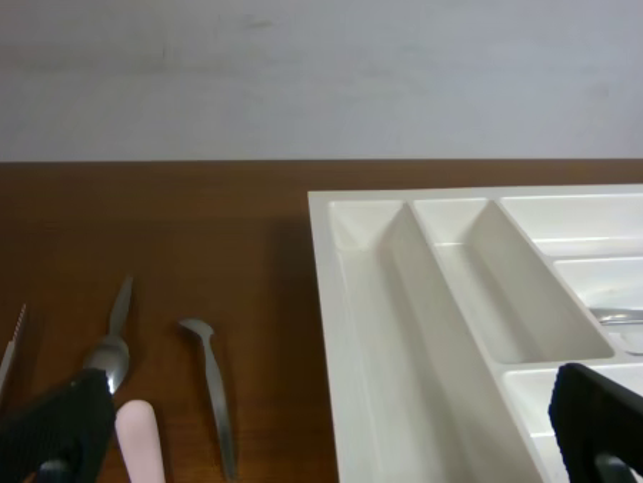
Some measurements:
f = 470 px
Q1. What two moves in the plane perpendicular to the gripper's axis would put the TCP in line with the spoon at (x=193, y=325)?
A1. Left: 106 mm / down: 146 mm.

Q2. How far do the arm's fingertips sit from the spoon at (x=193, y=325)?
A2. Roughly 275 mm.

